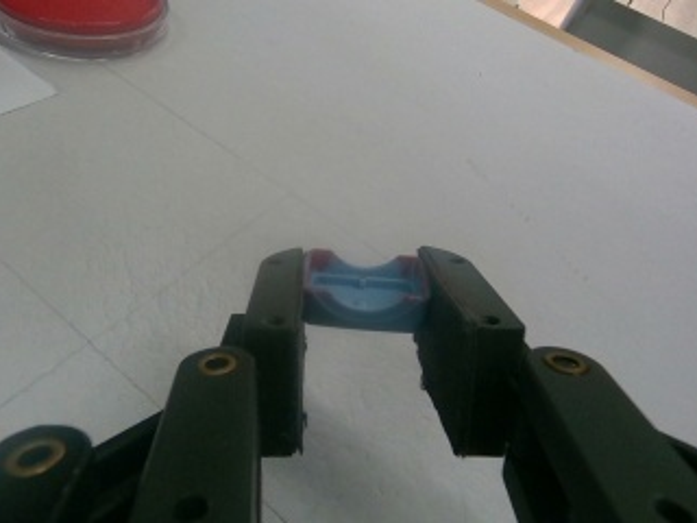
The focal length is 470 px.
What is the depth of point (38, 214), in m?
0.154
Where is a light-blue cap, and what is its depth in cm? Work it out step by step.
Location: (364, 295)
Opposite edges: (364, 328), (367, 267)
Apparent size = sqrt((367 - 364)**2 + (328 - 267)**2) = 61 px
Actual size ~ 1.1 cm
Depth = focal length * actual size / apparent size = 470 * 1.1 / 61 = 8.5 cm
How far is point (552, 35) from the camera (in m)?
0.402
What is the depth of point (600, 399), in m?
0.058
